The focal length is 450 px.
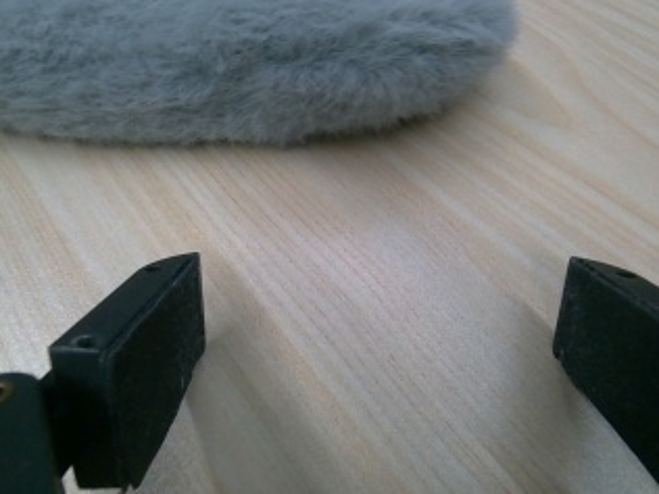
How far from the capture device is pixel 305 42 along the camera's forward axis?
0.349ft

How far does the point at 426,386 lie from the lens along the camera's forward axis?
0.098 metres

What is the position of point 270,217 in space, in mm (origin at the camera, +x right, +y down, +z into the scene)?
(-16, -8, 120)

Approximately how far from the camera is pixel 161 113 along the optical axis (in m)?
0.122

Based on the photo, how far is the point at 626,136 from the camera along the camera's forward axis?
0.132 metres

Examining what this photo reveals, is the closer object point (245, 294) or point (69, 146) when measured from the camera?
point (245, 294)

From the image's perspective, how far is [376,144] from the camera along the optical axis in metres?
0.131

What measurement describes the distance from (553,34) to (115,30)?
139 millimetres

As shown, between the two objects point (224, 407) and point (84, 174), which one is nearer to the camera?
point (224, 407)

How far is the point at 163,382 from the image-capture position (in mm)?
70

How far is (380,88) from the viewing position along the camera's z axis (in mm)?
115

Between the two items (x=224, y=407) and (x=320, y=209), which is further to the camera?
(x=320, y=209)

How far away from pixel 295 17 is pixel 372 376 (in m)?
0.082

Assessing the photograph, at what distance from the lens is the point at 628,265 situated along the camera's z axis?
111mm

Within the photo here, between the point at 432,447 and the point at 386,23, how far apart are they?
0.091 m

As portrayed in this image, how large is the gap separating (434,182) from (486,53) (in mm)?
35

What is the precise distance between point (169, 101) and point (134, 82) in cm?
1.0

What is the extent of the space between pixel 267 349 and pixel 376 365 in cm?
2.5

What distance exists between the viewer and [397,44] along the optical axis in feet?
0.329

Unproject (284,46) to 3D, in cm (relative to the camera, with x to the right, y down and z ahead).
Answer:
(-1.0, -4.7, 10.5)

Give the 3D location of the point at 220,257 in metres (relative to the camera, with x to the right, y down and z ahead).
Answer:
(-0.027, 0.003, 0.114)
